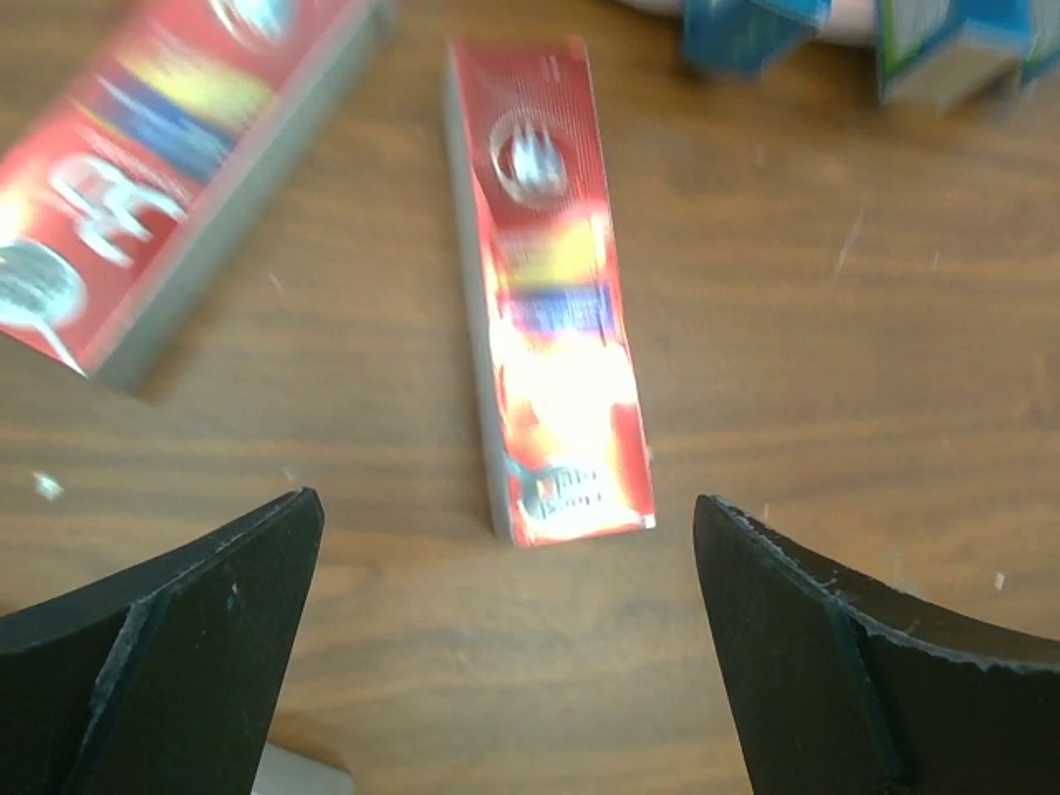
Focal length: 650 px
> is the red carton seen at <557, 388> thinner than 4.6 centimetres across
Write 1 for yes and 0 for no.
0
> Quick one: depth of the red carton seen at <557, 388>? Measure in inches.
The range from the camera to the red carton seen at <557, 388> is 9.5 inches.
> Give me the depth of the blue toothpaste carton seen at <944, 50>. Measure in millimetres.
The estimated depth of the blue toothpaste carton seen at <944, 50> from the camera is 285 millimetres.
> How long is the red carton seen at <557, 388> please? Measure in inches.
In real life, the red carton seen at <557, 388> is about 7.5 inches long.
